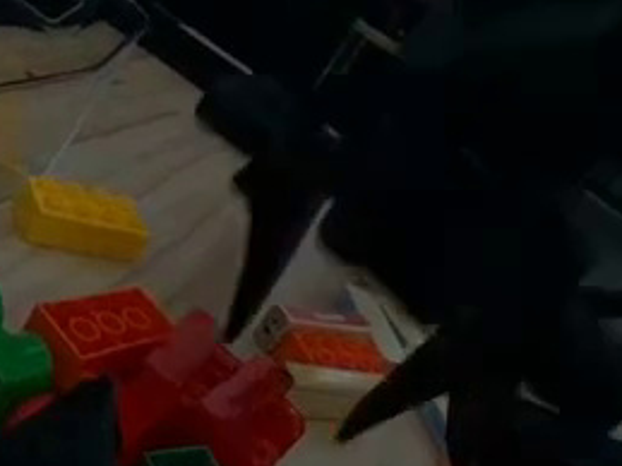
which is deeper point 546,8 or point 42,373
point 42,373
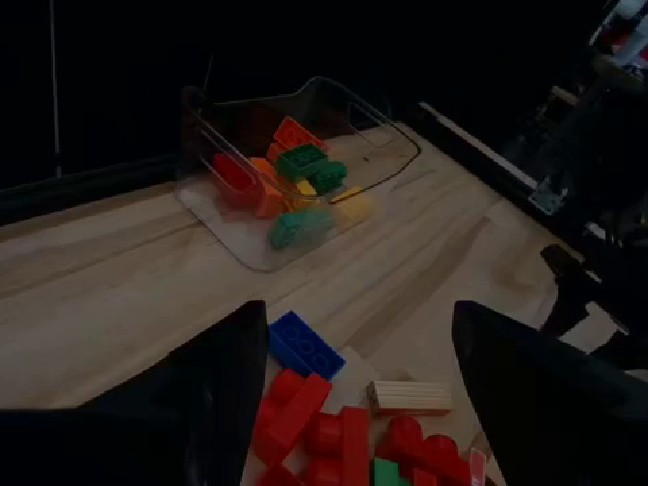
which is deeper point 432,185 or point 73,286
point 432,185
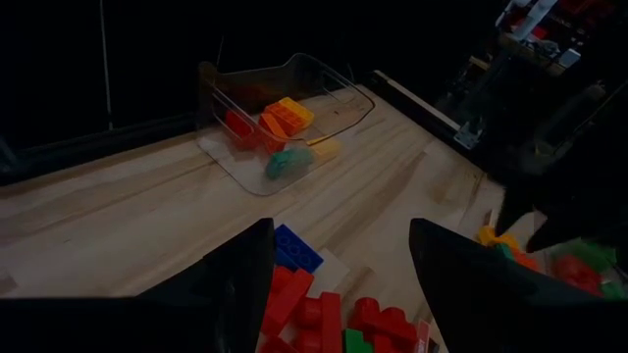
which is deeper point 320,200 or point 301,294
point 320,200
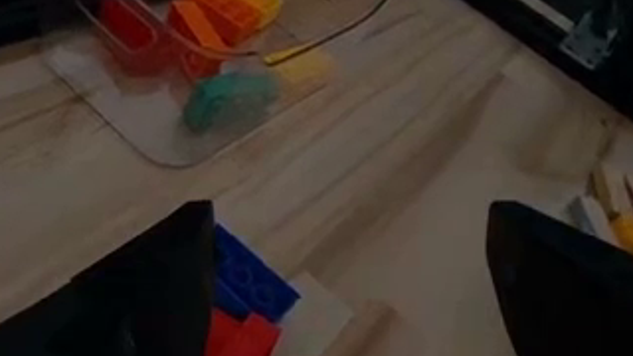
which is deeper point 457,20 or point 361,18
point 457,20
